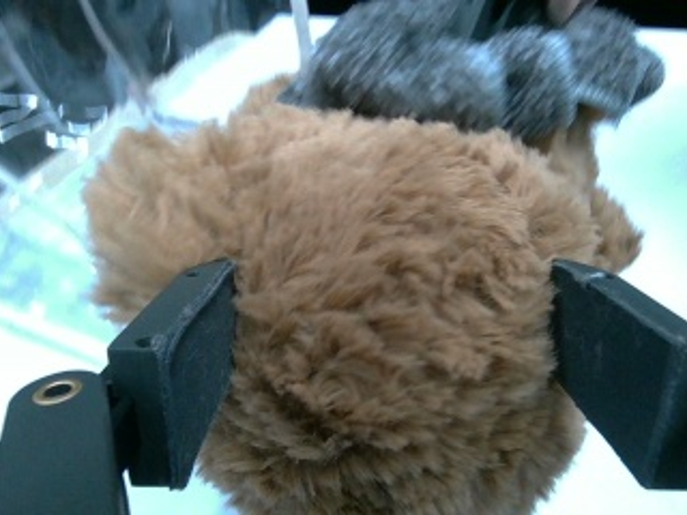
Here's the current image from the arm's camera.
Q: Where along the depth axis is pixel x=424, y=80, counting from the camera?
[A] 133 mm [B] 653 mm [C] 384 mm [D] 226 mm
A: A
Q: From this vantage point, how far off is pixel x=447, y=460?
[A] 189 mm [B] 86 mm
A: B
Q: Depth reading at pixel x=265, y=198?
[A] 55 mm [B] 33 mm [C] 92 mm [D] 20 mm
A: C
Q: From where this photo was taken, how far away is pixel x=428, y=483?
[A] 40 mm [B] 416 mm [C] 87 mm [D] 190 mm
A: C
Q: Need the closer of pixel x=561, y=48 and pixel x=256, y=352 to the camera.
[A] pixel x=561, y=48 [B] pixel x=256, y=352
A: B
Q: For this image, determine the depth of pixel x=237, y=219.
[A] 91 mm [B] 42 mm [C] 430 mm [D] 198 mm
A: A
